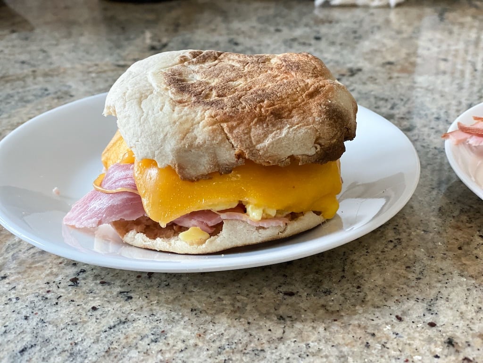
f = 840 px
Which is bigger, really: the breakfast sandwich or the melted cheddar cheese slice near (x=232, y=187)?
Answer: breakfast sandwich
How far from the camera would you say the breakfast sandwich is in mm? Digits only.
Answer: 300
